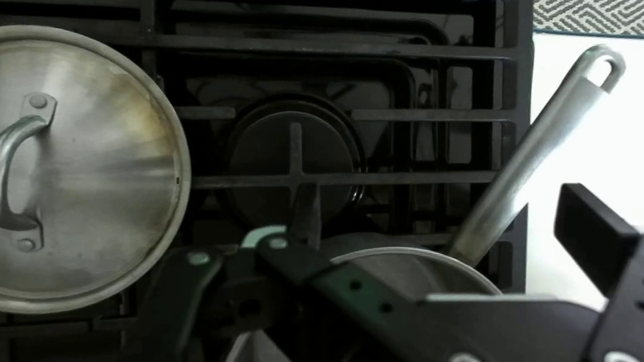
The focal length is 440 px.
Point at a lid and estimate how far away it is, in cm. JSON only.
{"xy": [66, 101], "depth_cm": 29.3}
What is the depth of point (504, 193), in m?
0.27
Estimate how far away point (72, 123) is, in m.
0.29
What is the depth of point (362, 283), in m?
0.09
